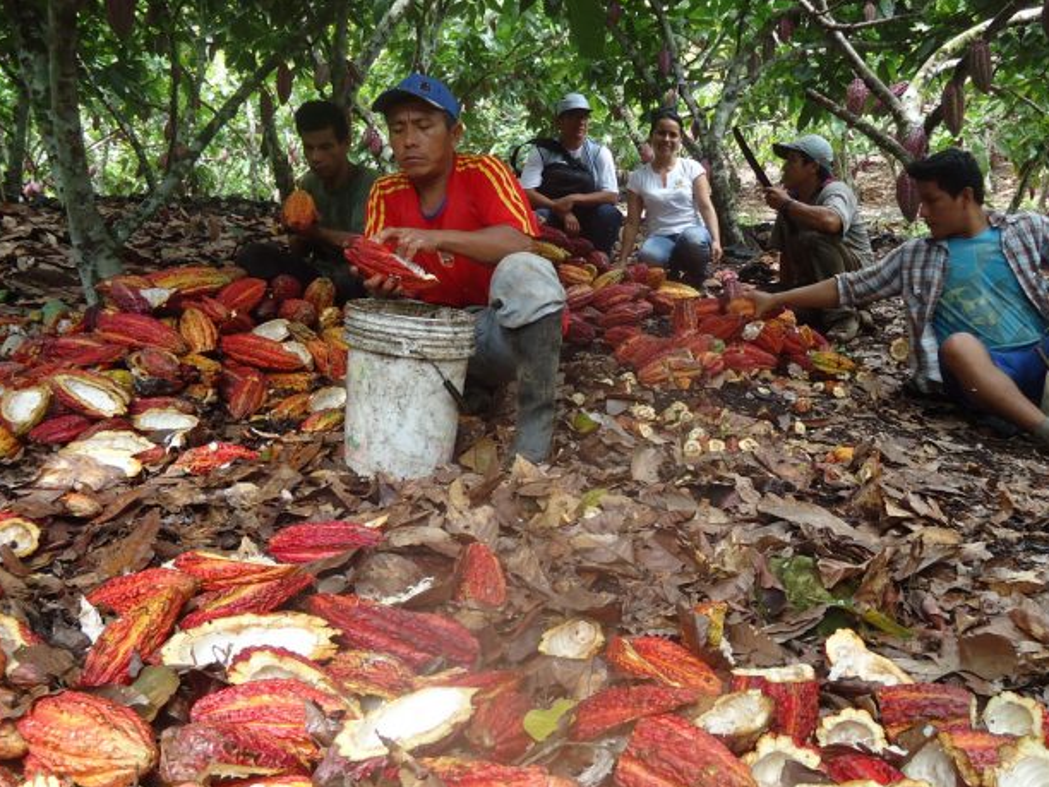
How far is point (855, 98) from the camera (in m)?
5.094
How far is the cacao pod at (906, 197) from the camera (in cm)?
436.7
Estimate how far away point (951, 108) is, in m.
3.160
